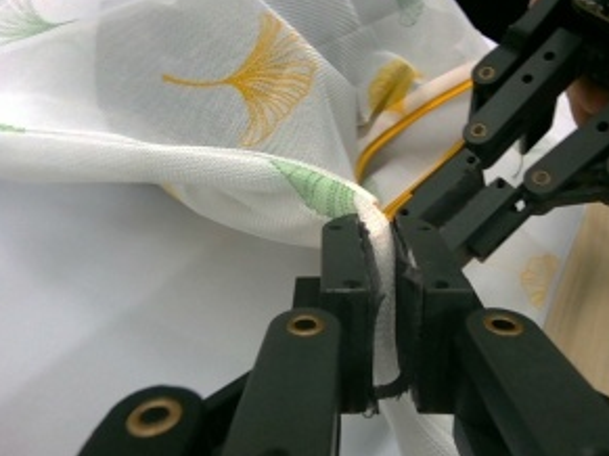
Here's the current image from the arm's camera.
the depth at pixel [170, 201]? Round it.
Its depth is about 9 inches.

Based on this photo, what's the distance between pixel [170, 201] and pixel [595, 304]? Round it.
My estimate is 10 inches.

need distance pixel [572, 189] to pixel [55, 218]
Round it.
They're about 8 inches apart.

For the log: distance between pixel [266, 277] and pixel [262, 74]? Round it.
Close to 3 inches.

quick q: pixel [55, 218] under 10 inches from the cam?
yes

Pixel [595, 304] is how far from the camera? Round it.
Somewhere near 10 inches.

Is it the case that pixel [572, 189] is closer to the camera than pixel [266, 277]?
yes

What's the z-distance of pixel [262, 74] from the camera? Round it.
About 8 inches.

